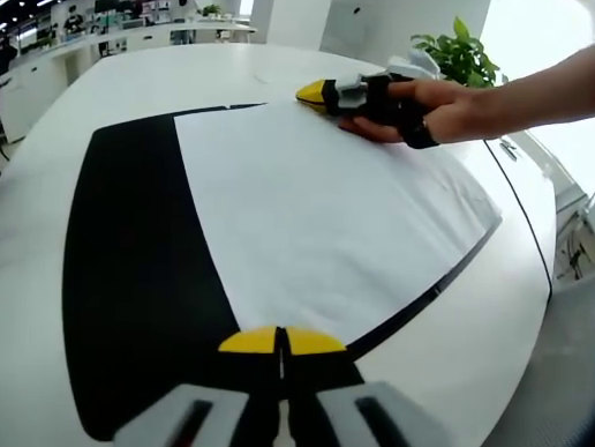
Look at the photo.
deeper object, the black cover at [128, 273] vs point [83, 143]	point [83, 143]
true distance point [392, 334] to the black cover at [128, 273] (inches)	7
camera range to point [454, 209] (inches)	9
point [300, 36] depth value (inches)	88
